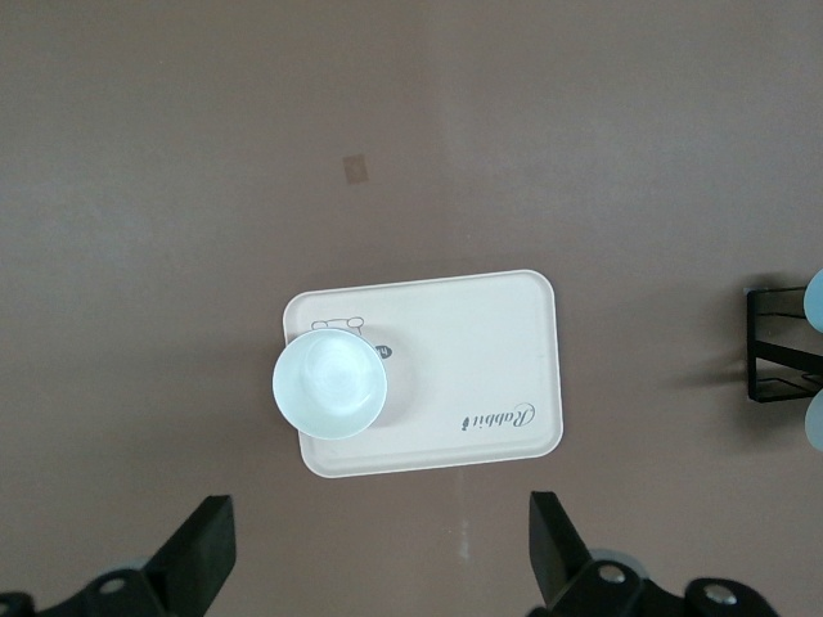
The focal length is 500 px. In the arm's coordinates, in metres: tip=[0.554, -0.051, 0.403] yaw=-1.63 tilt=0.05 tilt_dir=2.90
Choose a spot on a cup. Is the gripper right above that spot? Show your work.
Cup: pixel (329, 384)
Going straight down, the gripper lands at: (410, 318)
Gap right in the image ≈ -0.091 m
Gap up in the image ≈ -0.072 m
Image right, in the arm's axes = (cos(yaw), sin(yaw)) = (cos(-1.63), sin(-1.63)) = (-0.059, -0.998)
Image up, in the arm's axes = (-sin(yaw), cos(yaw)) = (0.998, -0.059)
Move = gap right × image right + gap up × image up = -0.091 × (-0.059, -0.998) + (-0.072) × (0.998, -0.059) = (-0.066, 0.095) m
Target = tip + move = (0.554, -0.051) + (-0.066, 0.095) = (0.488, 0.044) m
Length of the move = √((-0.066)² + 0.095²) = 0.116 m
Lined up (within 0.02 m)? 0.116 ≥ 0.02, so no
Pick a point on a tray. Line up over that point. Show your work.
Tray: pixel (467, 343)
Going straight down, the gripper lands at: (410, 318)
Gap right in the image ≈ 0.065 m
Gap up in the image ≈ -0.030 m
Image right, in the arm's axes = (cos(yaw), sin(yaw)) = (cos(-1.63), sin(-1.63)) = (-0.059, -0.998)
Image up, in the arm's axes = (-sin(yaw), cos(yaw)) = (0.998, -0.059)
Move = gap right × image right + gap up × image up = 0.065 × (-0.059, -0.998) + (-0.030) × (0.998, -0.059) = (-0.034, -0.063) m
Target = tip + move = (0.554, -0.051) + (-0.034, -0.063) = (0.520, -0.114) m
Length of the move = √((-0.034)² + (-0.063)²) = 0.072 m
Lined up before the move (within 0.02 m)? 0.072 ≥ 0.02, so no
